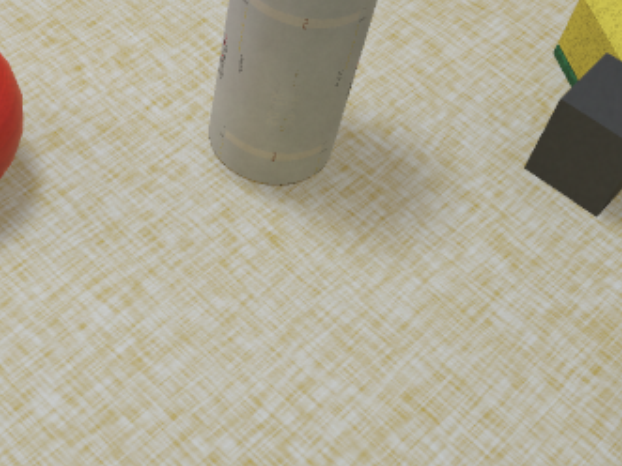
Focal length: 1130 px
depth of point <130, 147> (centimetres) = 47
depth reading for point <190, 149> (centimetres) = 47
Euclidean distance point <386, 211> to point <264, 156> (centimetres) = 6
distance from camera to point <303, 27> (centimetres) = 39
point <386, 211> distance from lens (centimetres) = 47
distance camera to point <181, 66> (centimetres) = 50
